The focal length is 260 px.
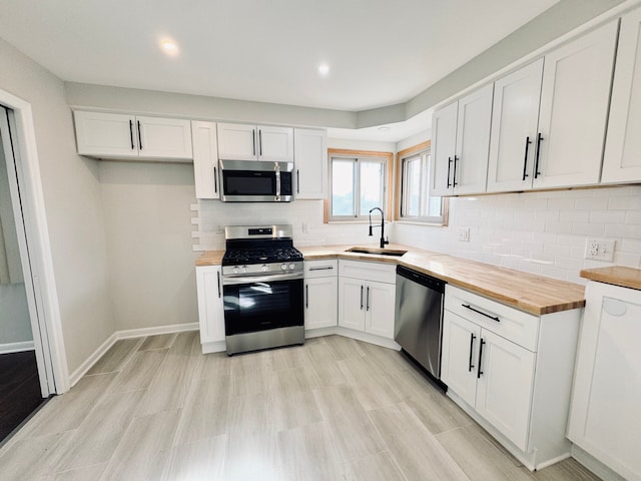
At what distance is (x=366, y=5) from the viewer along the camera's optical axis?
4.60 ft

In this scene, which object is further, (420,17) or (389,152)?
(389,152)

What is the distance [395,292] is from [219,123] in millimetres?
2397

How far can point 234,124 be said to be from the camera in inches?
104

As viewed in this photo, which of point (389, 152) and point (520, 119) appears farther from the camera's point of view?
point (389, 152)

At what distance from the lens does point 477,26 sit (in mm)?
1571

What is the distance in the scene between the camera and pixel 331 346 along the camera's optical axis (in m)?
2.70

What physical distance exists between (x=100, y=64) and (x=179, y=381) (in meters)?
2.56

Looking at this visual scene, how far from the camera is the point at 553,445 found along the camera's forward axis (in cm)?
143

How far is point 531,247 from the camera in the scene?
1931 mm

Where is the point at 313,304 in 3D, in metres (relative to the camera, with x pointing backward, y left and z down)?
(-2.77, 0.07, 0.68)

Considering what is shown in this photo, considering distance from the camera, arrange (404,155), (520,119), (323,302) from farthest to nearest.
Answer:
1. (404,155)
2. (323,302)
3. (520,119)

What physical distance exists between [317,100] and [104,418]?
3129 millimetres

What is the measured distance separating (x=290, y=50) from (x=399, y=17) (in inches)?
28.7

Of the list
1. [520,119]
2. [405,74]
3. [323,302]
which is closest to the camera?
[520,119]

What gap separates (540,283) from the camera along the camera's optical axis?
1.69m

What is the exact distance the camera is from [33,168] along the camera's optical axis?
73.1 inches

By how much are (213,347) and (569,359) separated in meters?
2.73

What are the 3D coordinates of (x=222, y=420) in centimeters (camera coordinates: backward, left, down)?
(-175, 66, 121)

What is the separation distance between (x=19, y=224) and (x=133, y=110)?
4.15 ft

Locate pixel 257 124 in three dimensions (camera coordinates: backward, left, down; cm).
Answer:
(-270, 65, -121)

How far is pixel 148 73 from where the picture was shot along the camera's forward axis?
82.6 inches

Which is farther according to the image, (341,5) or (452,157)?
(452,157)
